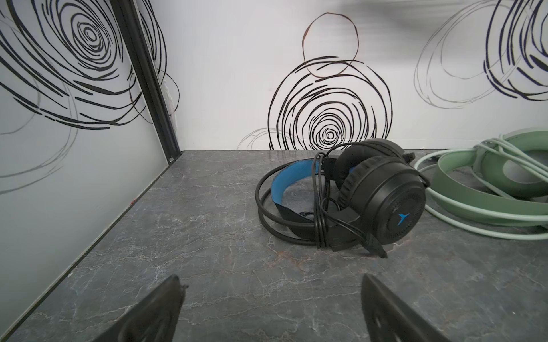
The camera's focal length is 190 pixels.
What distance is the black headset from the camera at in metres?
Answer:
0.203
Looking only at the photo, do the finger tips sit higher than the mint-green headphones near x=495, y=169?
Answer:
No.
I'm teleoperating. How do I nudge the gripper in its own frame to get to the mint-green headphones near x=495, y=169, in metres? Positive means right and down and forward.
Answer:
[+0.362, +0.042, +0.211]
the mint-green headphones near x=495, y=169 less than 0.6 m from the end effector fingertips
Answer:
Yes.
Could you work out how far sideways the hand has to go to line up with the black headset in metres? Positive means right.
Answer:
+0.116
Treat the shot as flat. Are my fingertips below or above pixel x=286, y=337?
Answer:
Above.
